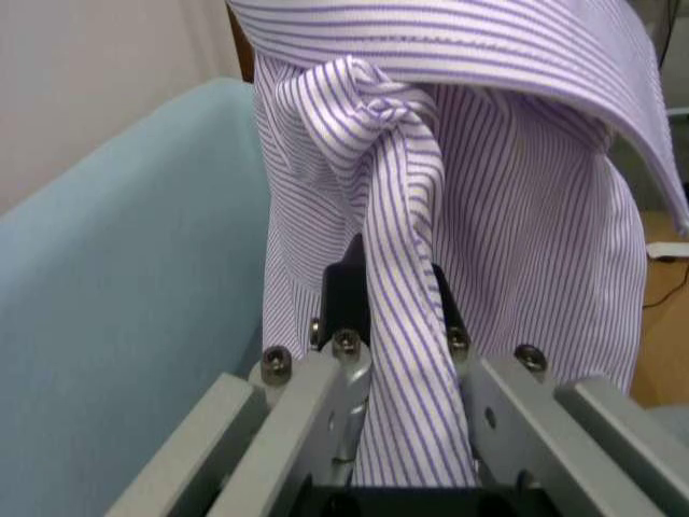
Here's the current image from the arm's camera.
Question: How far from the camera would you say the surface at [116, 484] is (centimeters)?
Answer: 46.9

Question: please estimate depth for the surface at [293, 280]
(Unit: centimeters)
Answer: 18.9

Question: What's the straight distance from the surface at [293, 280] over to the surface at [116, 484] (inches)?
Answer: 17.9

